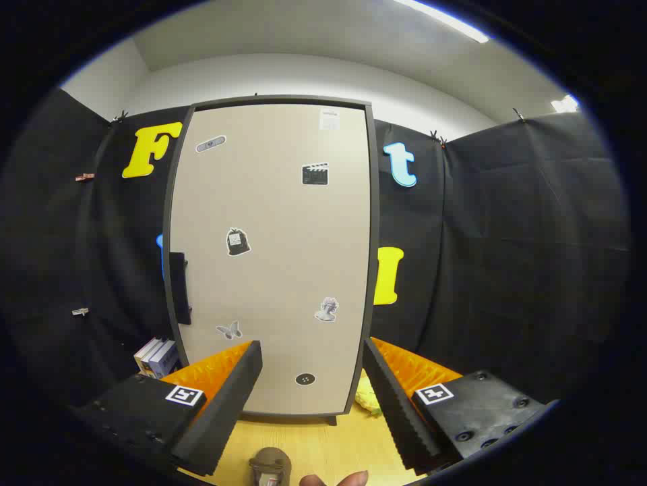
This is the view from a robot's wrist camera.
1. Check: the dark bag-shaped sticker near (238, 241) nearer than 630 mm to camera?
yes
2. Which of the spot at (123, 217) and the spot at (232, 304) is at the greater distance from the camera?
the spot at (123, 217)
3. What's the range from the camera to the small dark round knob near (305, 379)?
approximately 349 mm
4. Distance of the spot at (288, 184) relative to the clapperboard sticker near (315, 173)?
approximately 48 mm
